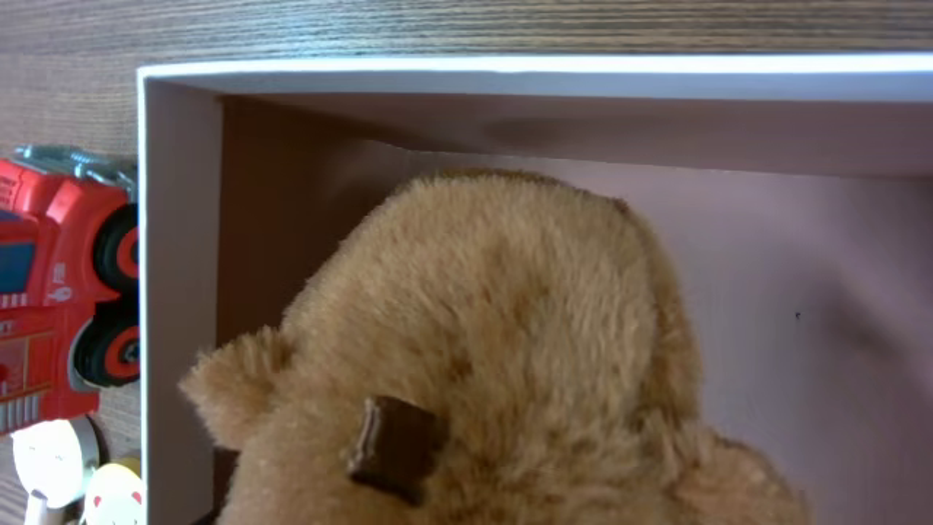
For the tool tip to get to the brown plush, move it 4 mm to the right, 36 mm up and 13 mm back.
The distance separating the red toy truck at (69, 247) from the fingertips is 155 mm.
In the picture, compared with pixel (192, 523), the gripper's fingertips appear higher.
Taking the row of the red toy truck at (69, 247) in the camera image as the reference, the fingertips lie below it.
